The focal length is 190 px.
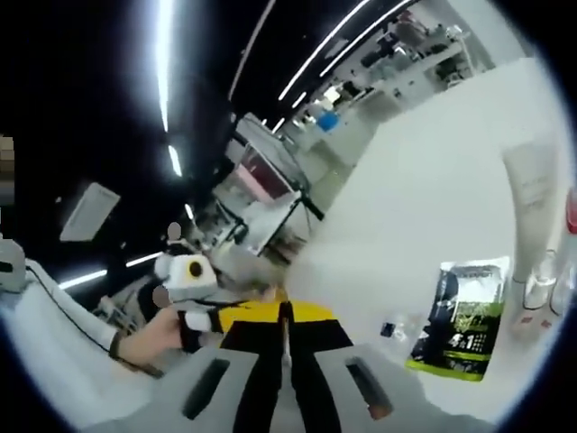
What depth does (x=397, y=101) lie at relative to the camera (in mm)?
1351

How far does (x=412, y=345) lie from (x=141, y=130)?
3257 millimetres

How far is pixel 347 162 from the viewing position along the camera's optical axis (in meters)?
2.941

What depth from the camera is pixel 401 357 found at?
16.5 centimetres

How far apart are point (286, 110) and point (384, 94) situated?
11.739 ft

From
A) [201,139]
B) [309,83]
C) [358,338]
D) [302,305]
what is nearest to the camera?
[302,305]

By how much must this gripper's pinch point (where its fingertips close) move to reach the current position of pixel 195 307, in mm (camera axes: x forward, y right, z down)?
(70, -122, 55)

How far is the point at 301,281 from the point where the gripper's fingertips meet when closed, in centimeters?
39.7

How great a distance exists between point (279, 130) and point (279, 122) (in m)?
0.230

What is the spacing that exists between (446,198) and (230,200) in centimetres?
475.0

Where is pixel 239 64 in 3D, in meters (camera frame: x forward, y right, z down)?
(2.418, -0.787, -2.612)

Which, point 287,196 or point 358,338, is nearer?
point 358,338

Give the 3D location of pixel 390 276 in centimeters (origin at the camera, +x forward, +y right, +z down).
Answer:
(29.1, 18.7, 10.4)

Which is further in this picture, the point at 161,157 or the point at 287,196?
the point at 161,157

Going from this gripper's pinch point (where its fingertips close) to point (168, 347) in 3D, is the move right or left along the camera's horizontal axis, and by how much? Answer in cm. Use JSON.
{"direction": "left", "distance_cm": 19.7}

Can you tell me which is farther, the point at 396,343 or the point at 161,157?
the point at 161,157

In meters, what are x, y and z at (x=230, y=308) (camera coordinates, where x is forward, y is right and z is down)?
(0.172, -0.056, 0.093)

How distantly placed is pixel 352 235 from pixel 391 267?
182 mm

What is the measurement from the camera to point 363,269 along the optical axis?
0.360m

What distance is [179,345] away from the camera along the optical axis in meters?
0.207

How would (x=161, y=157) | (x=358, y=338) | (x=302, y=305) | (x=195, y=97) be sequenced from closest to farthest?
1. (x=302, y=305)
2. (x=358, y=338)
3. (x=195, y=97)
4. (x=161, y=157)

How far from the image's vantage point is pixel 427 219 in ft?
0.979

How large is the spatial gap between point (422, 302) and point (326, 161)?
332.6cm

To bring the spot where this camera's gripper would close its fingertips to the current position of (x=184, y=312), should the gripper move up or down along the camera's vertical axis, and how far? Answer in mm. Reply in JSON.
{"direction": "down", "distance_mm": 56}

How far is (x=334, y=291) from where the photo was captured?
1.239 feet

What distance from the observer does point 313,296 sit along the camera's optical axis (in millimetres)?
420

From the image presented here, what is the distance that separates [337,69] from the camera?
11.030ft
